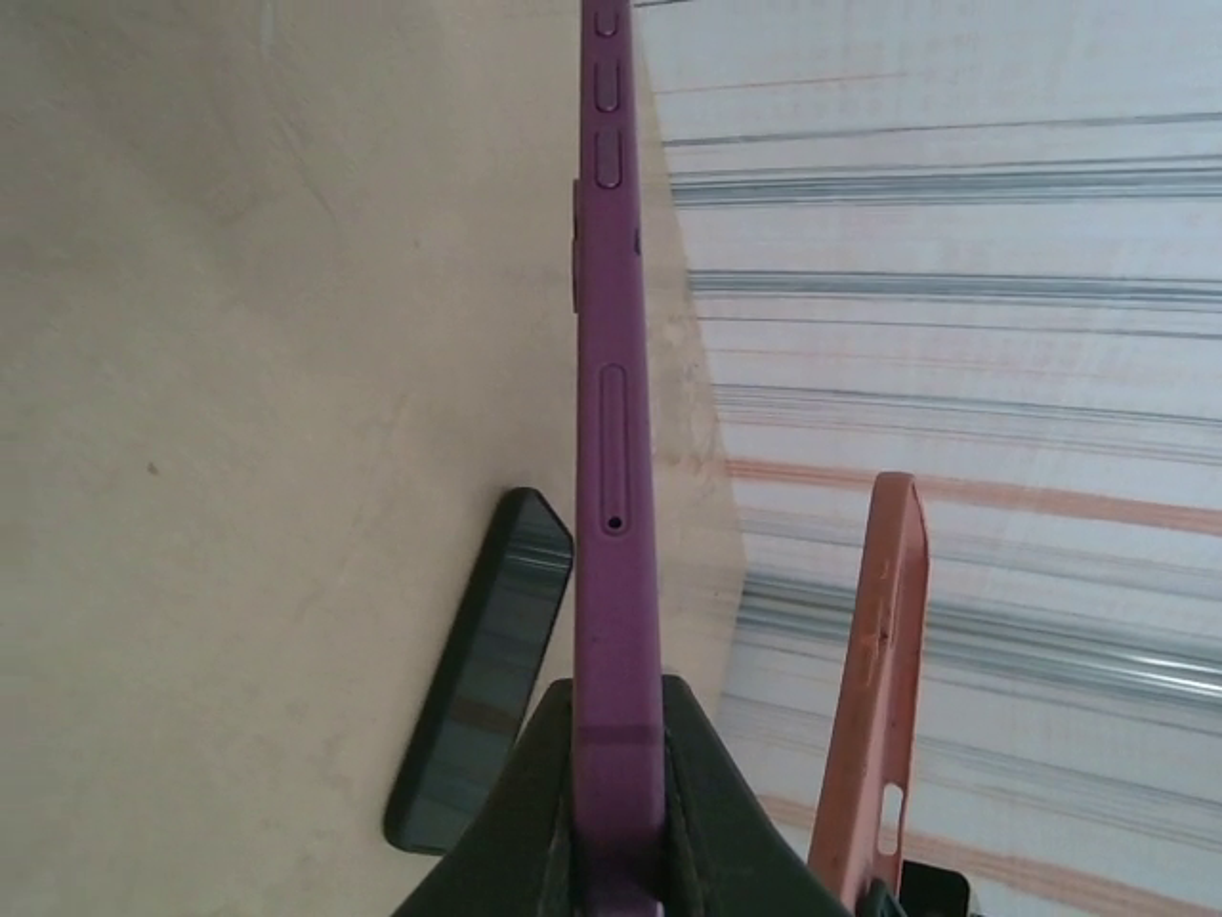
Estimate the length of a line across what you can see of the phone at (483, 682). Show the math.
True span ~ 15.0 cm
Endpoints: (421, 852), (549, 505)
Apparent span = sqrt((549 - 421)**2 + (852 - 505)**2) = 370 px
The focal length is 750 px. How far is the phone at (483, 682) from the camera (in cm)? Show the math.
Depth = focal length * true span / apparent span = 750 * 15.0 / 370 = 30.4 cm
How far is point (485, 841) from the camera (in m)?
0.060
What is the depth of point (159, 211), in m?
0.163
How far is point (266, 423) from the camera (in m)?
0.197
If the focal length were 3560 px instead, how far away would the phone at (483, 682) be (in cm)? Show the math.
Depth = focal length * true span / apparent span = 3560 * 15.0 / 370 = 144.3 cm
